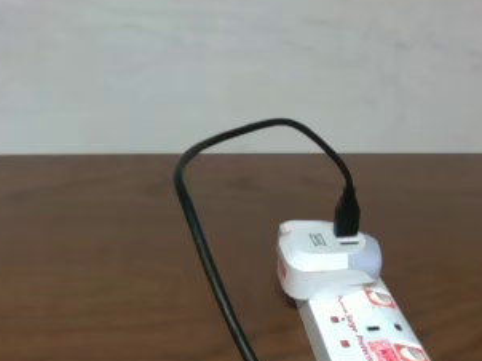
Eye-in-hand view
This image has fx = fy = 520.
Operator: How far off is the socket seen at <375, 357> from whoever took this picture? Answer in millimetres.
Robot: 304 millimetres
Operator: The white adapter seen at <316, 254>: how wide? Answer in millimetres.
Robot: 44 millimetres
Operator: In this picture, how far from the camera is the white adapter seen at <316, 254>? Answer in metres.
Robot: 0.343 metres
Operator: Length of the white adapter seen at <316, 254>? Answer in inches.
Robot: 2.7 inches
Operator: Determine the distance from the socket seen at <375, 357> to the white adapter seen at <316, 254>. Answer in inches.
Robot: 3.0 inches
